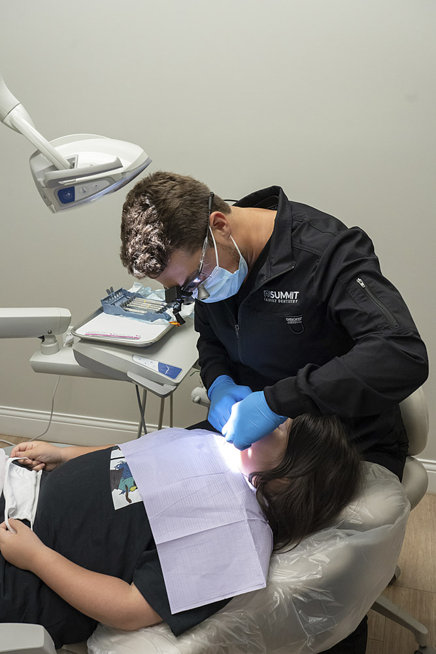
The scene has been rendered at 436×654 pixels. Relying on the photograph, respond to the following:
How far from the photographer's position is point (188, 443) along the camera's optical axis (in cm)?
126

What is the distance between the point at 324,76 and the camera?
1783 millimetres

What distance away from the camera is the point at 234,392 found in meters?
1.40

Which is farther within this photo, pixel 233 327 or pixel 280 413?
pixel 233 327

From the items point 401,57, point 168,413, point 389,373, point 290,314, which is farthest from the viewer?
point 168,413

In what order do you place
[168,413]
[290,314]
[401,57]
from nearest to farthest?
[290,314] < [401,57] < [168,413]

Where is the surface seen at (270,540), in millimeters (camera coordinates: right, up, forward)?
(110, -450, 1105)

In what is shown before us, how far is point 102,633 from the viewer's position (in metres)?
1.04

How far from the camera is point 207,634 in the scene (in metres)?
0.99

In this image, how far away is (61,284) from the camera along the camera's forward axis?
232 cm

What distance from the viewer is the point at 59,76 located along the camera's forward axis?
6.57 ft

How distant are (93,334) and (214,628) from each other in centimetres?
82

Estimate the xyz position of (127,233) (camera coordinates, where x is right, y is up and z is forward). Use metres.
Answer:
(-0.20, 0.21, 1.16)

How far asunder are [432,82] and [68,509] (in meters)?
1.69

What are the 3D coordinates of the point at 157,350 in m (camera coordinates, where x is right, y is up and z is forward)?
(-0.18, -0.07, 1.52)

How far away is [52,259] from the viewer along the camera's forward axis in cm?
228

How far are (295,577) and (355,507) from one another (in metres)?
0.21

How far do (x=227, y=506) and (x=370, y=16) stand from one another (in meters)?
1.57

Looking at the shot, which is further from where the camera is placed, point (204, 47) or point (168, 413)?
point (168, 413)

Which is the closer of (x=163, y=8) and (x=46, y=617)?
(x=46, y=617)

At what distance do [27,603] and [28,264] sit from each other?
1.57 m

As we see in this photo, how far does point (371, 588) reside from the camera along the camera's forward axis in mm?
1057

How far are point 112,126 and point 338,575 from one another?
1.73 m
